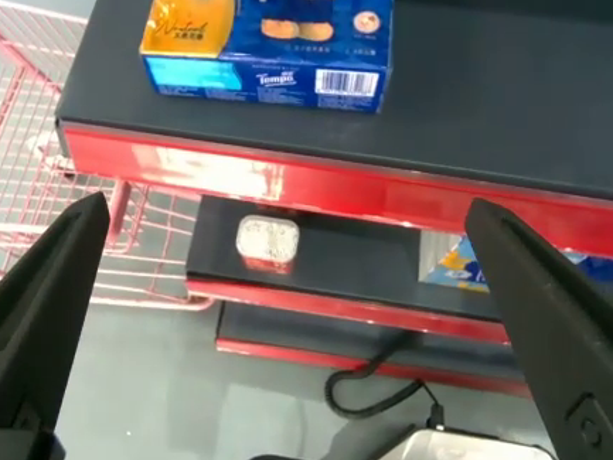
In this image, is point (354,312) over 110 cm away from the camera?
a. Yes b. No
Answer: b. No
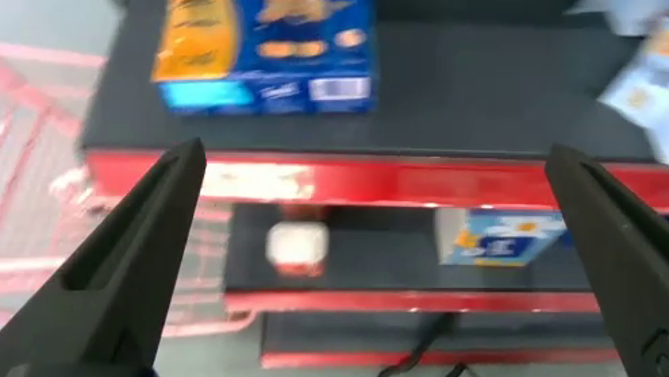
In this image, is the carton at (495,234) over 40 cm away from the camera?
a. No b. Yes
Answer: b. Yes
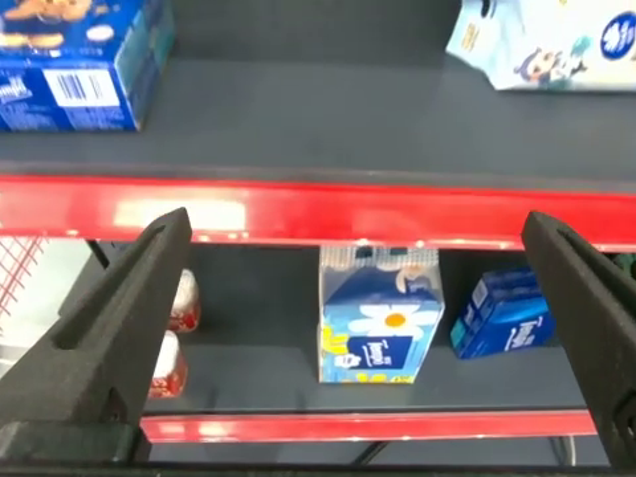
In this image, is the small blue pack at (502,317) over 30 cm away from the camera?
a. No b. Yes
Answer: b. Yes
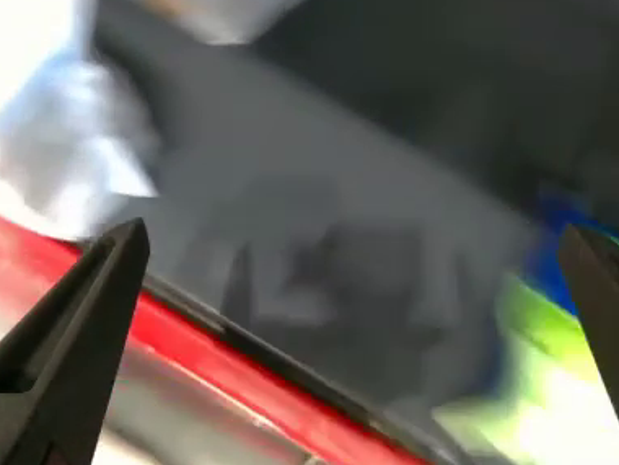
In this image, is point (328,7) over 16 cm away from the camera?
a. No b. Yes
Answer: b. Yes
